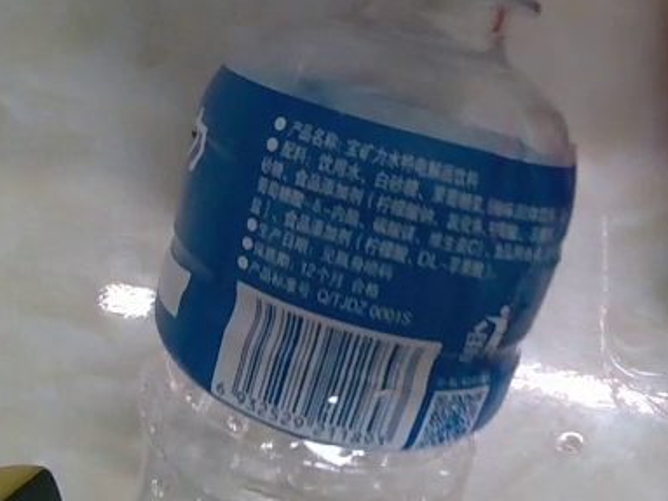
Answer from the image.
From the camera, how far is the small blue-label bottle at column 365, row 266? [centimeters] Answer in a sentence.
Along the camera's viewing axis, the small blue-label bottle at column 365, row 266 is 8.9 centimeters out.
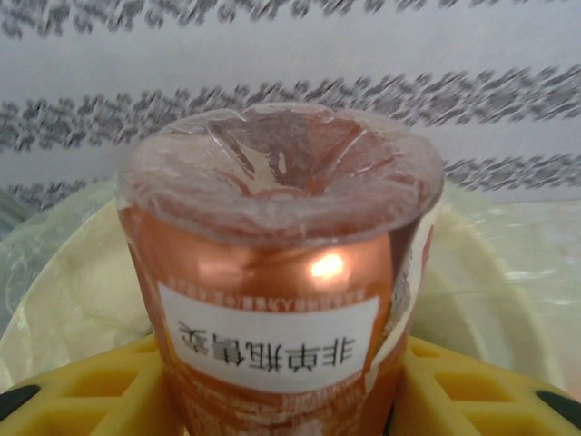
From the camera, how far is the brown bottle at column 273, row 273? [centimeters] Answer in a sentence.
Along the camera's viewing axis, the brown bottle at column 273, row 273 is 5.0 centimeters out.
